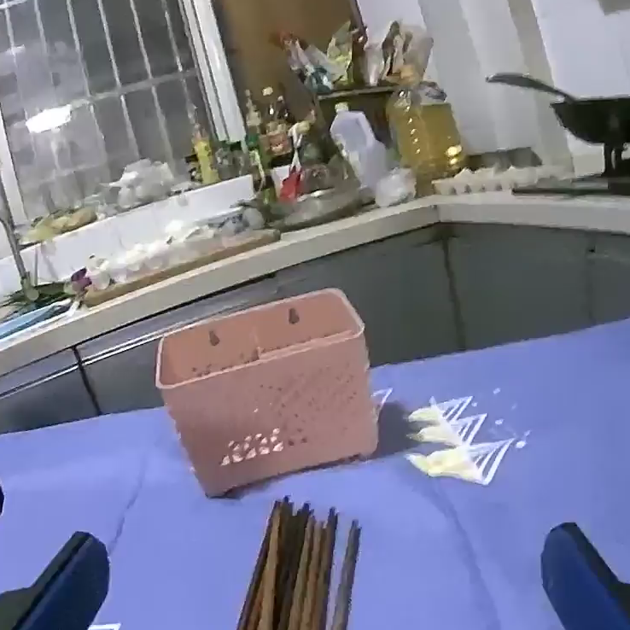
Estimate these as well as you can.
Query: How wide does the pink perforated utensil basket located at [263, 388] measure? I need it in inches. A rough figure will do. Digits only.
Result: 6
